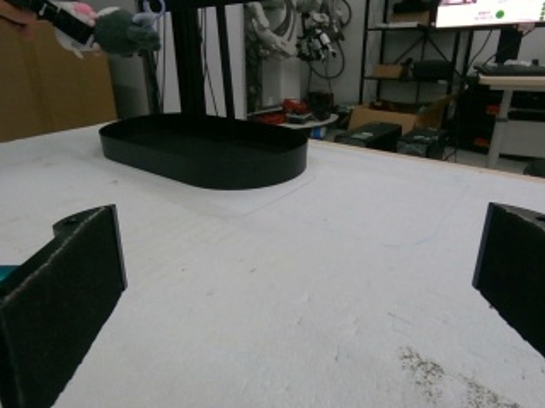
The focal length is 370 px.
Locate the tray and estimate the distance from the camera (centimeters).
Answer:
(206,148), 48.7 centimeters

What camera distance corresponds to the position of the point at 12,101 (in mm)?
1612

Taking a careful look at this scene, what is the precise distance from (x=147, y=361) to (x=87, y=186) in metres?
0.261

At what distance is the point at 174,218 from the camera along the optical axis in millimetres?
301

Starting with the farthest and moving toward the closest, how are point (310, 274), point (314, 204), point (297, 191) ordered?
point (297, 191) → point (314, 204) → point (310, 274)

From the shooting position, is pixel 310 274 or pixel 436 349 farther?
pixel 310 274

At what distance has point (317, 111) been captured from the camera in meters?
3.104

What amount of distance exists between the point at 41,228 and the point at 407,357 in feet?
0.910

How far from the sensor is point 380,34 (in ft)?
10.126

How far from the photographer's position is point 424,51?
9.586ft

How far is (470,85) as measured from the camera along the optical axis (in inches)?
98.39

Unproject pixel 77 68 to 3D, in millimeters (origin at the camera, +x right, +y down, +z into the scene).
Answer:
(-950, -659, 1756)

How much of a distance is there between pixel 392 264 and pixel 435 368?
81 mm

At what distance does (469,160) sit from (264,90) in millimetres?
1615

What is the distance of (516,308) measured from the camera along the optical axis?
0.264 ft

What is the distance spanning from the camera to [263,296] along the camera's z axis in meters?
0.208

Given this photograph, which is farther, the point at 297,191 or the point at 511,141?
the point at 511,141

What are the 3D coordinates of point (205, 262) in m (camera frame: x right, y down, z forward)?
(-0.044, 0.038, 0.241)
